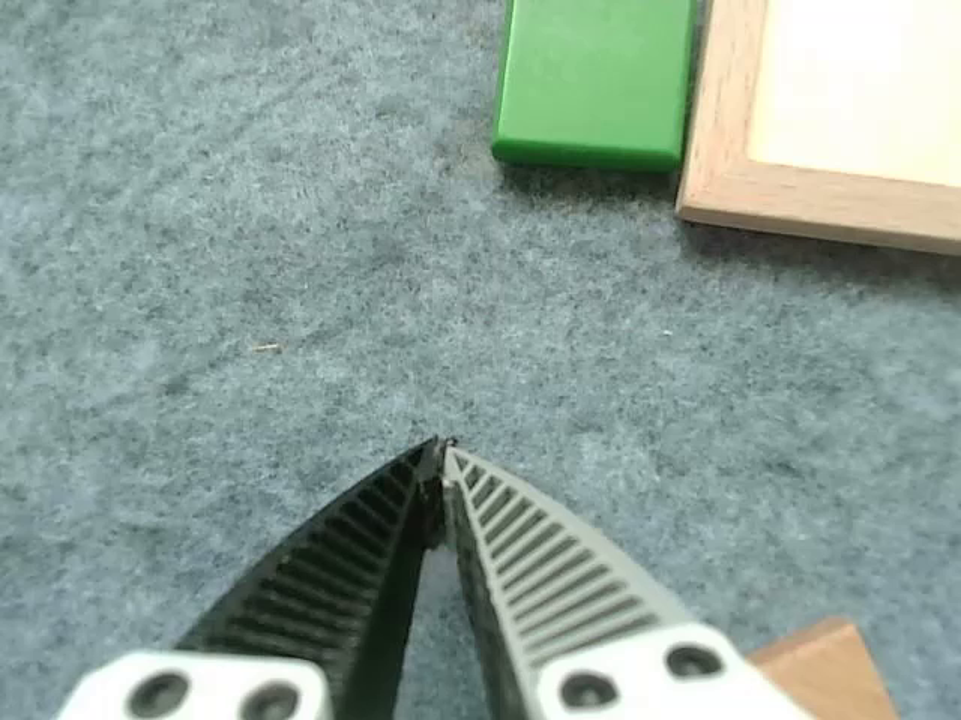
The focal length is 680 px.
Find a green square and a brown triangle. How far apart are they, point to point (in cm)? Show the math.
Green square: at (596, 78), depth ≈ 12.5 cm
Brown triangle: at (819, 666), depth ≈ 11.3 cm
Gap in the image plane ≈ 10.9 cm
Depth gap = 12.5 - 11.3 = 1.2 cm
Straight-line distance = √(gap in the image plane² + depth gap²) = √(10.9² + 1.2²) = 11.0 cm
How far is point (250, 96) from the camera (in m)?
0.142
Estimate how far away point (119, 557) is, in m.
0.138
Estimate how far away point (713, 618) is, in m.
0.124
